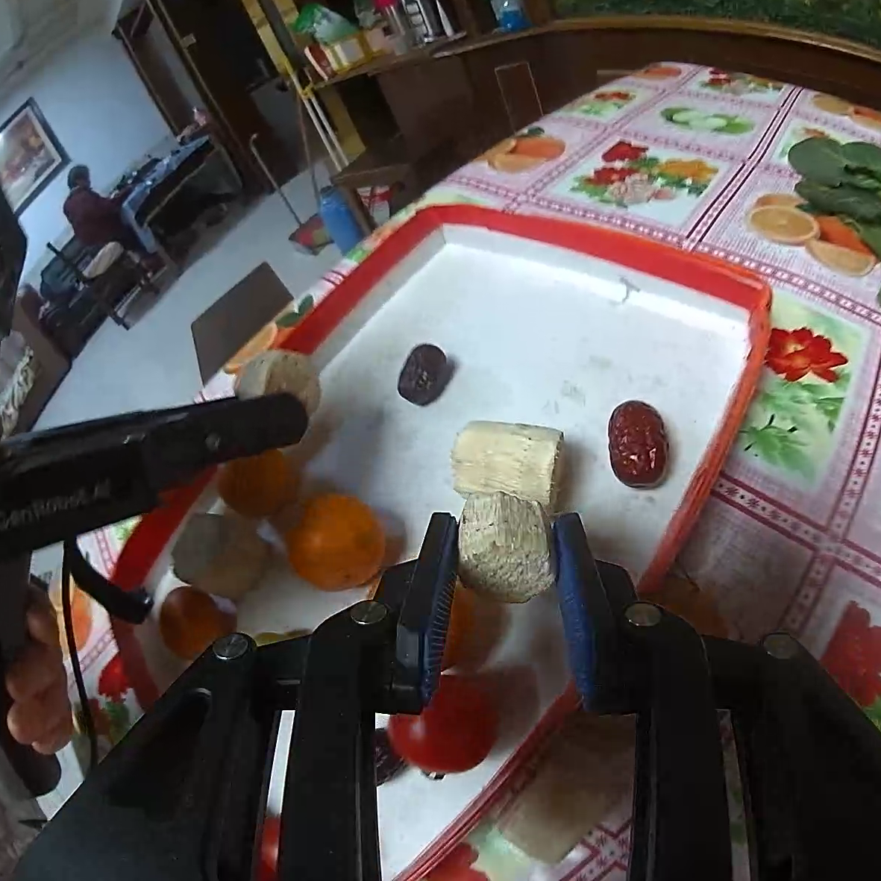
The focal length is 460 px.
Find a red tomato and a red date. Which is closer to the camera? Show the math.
Red tomato: pixel (451, 738), depth ≈ 10.3 cm
Red date: pixel (638, 441), depth ≈ 14.9 cm
Depths: 10.3 < 14.9
Closer to the camera: red tomato
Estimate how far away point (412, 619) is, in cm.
7.6
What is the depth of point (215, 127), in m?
2.518
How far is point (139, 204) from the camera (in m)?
2.206
